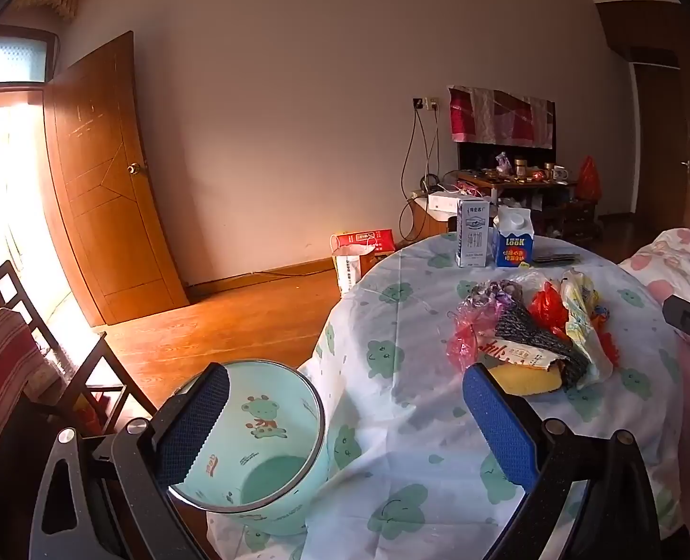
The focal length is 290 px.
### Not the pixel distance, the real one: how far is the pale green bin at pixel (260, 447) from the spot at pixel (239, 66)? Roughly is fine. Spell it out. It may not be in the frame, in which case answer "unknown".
one hundred eighty-three centimetres

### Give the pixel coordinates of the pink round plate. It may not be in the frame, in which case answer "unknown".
unknown

